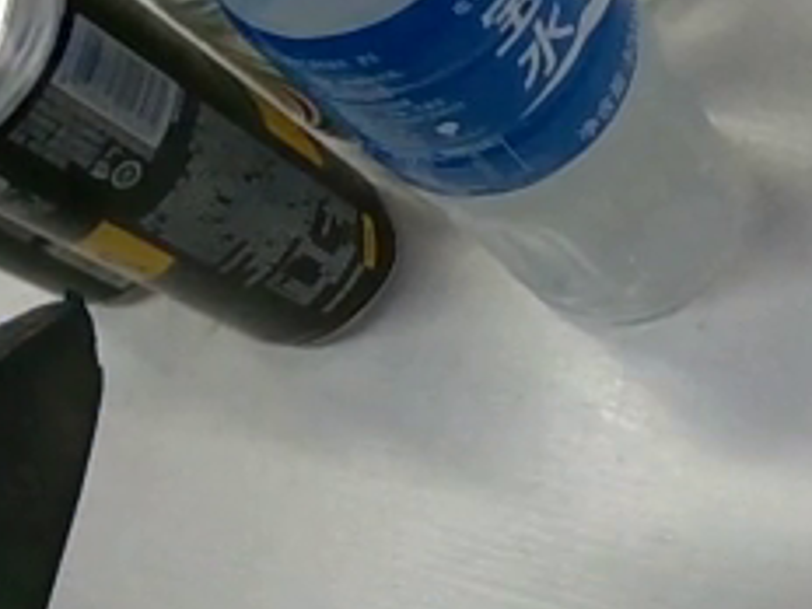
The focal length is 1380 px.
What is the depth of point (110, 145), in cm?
28.9
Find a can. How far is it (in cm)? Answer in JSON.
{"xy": [8, 68], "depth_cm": 26.6}
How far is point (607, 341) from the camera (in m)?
0.358
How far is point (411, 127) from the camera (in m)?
0.244
